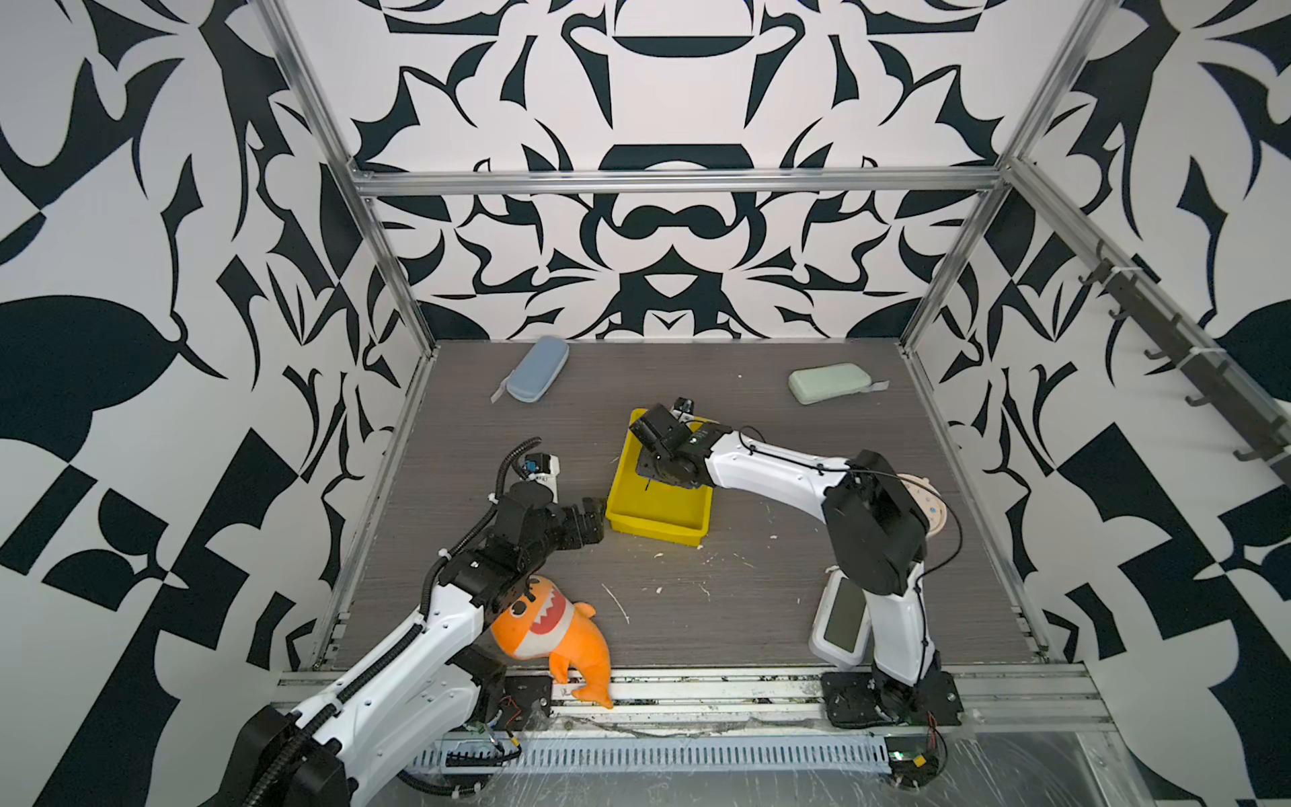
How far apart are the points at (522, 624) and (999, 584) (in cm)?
80.0
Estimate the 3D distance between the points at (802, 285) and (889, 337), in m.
0.29
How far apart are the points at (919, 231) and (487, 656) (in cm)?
110.5
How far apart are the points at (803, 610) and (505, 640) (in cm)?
48.0
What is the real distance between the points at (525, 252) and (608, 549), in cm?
64.2
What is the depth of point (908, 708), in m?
0.66
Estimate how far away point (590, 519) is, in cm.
75.0
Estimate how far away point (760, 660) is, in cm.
79.6
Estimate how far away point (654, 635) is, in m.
0.82
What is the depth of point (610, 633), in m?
0.82
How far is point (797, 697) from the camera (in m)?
0.77
